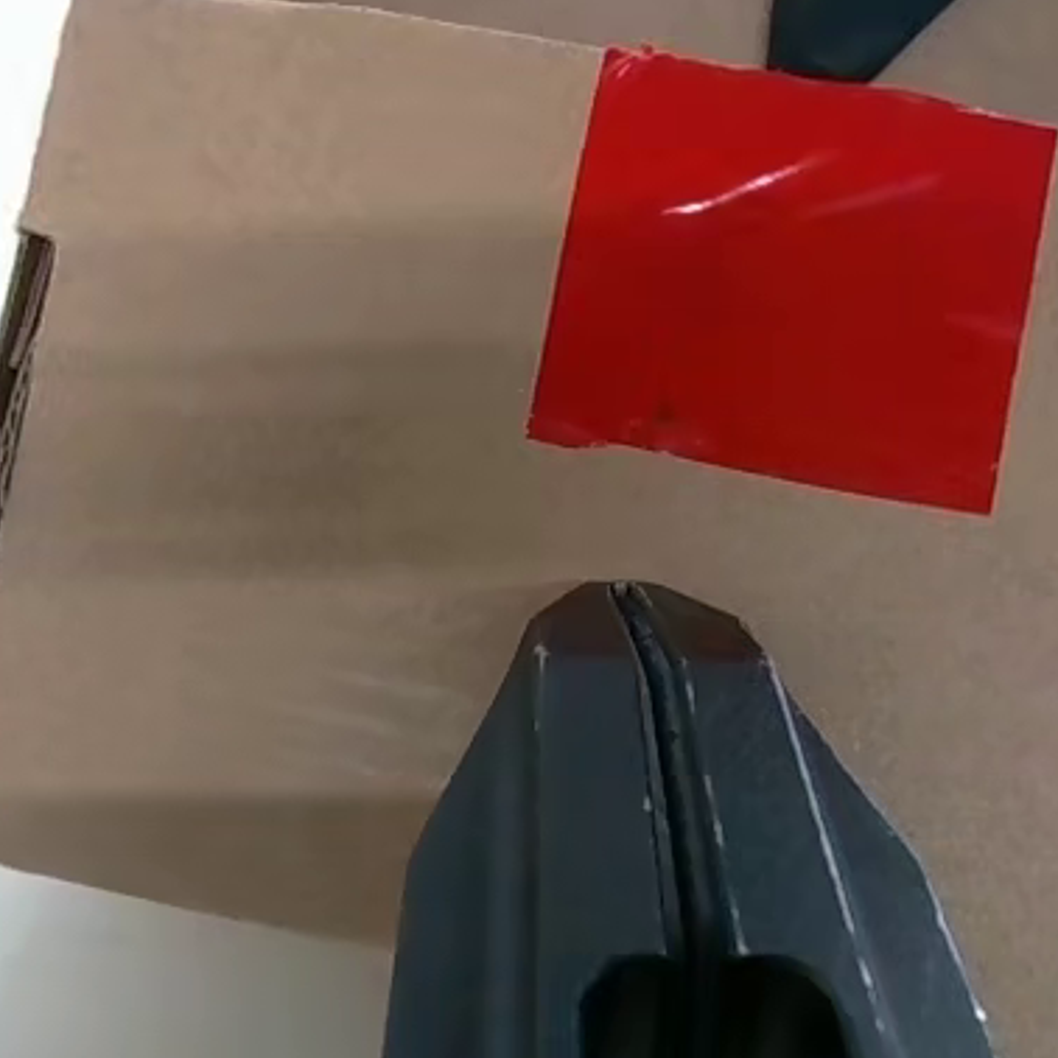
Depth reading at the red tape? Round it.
4 inches

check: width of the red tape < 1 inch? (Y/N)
N

